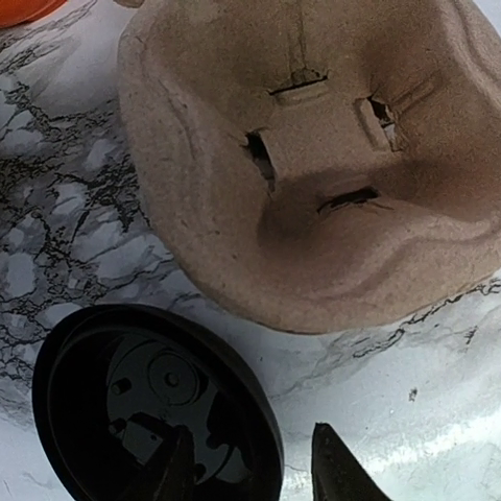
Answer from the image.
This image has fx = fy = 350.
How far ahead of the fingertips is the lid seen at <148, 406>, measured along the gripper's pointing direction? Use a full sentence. The approach-axis offset between the TCP and the lid seen at <148, 406> is 18 millimetres.
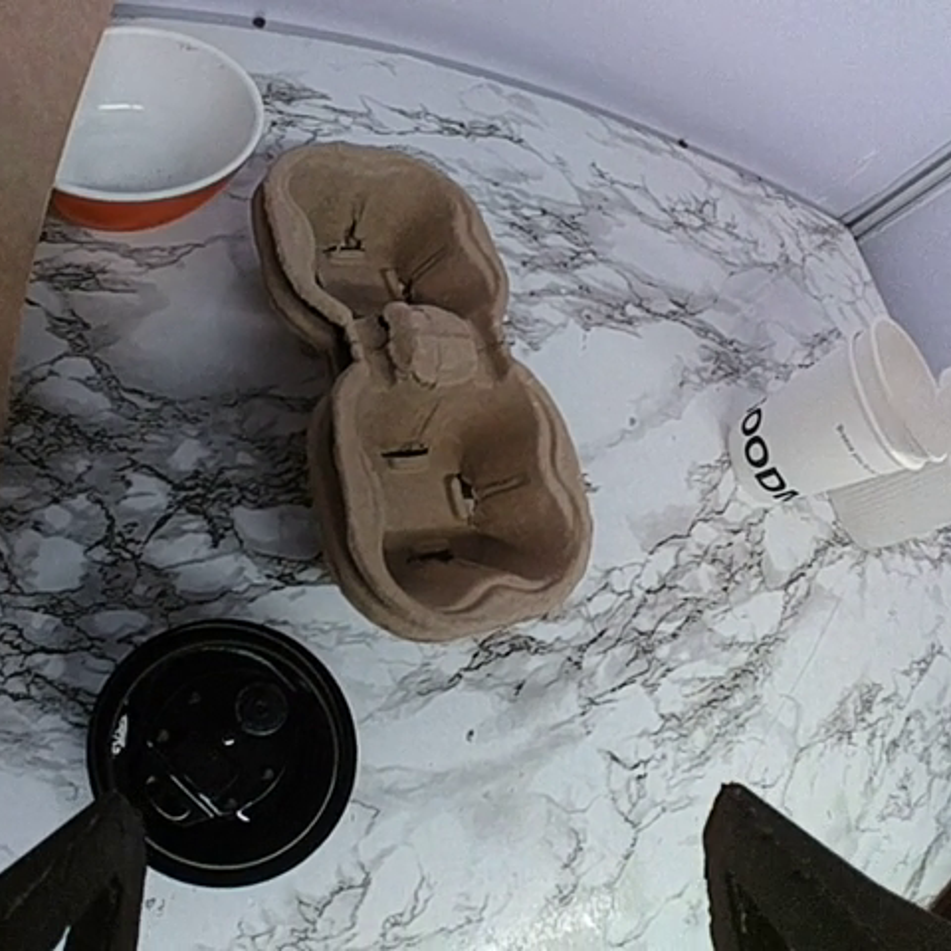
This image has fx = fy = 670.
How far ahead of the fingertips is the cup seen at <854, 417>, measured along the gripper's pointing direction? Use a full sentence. The approach-axis offset between the TCP and the cup seen at <854, 417> is 230 millimetres.
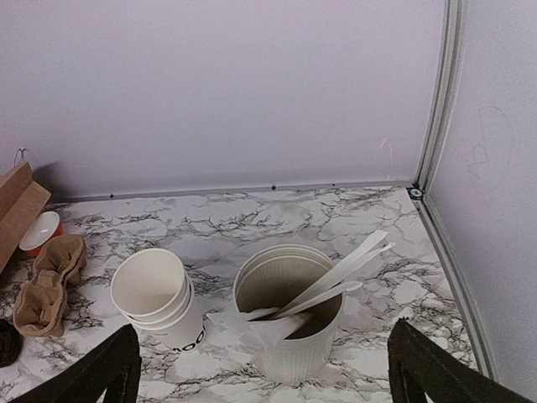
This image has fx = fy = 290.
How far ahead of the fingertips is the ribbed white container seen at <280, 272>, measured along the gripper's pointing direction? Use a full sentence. The approach-axis offset between the TCP and the ribbed white container seen at <280, 272> is 186 millimetres.
